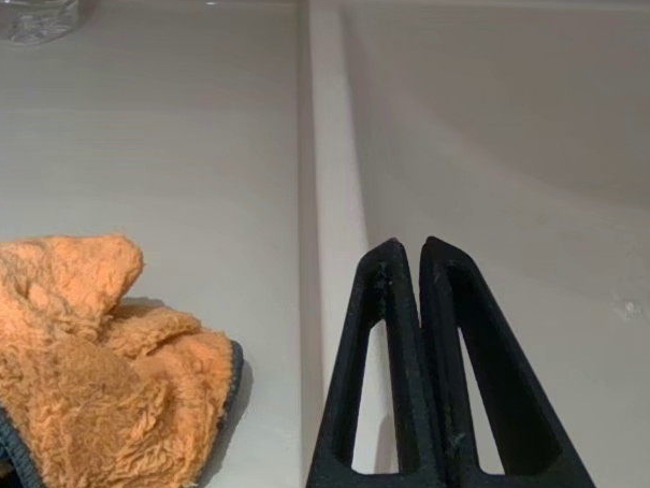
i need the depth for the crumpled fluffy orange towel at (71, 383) Estimated at 0.178 meters.
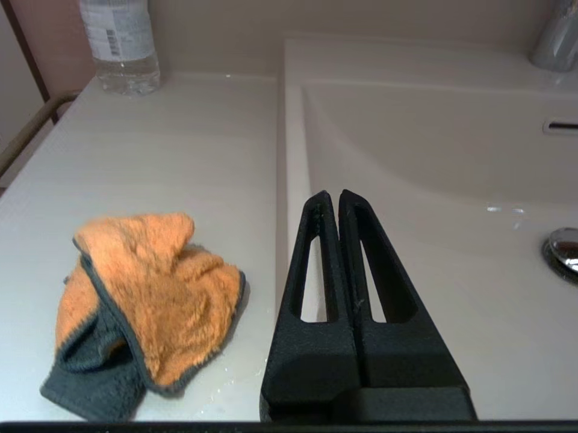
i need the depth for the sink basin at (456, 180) Estimated at 0.396 meters.
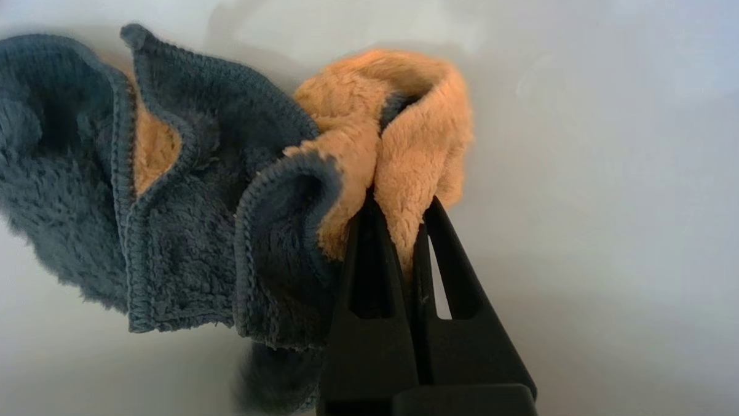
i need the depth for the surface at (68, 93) Estimated at 0.128 meters.
